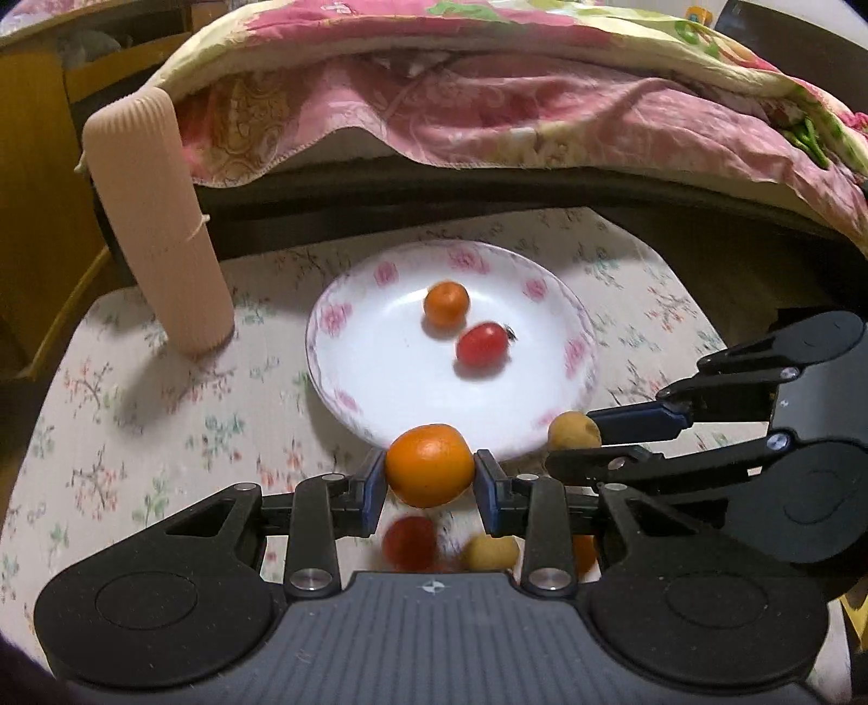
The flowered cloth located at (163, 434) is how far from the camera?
Around 0.225 metres
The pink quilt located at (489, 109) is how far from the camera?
Around 0.264 metres
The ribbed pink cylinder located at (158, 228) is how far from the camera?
Around 0.186 metres
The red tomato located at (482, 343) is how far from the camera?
Around 0.249 metres
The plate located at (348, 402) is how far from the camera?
Around 0.225 metres
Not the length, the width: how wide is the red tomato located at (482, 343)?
Around 0.034 metres
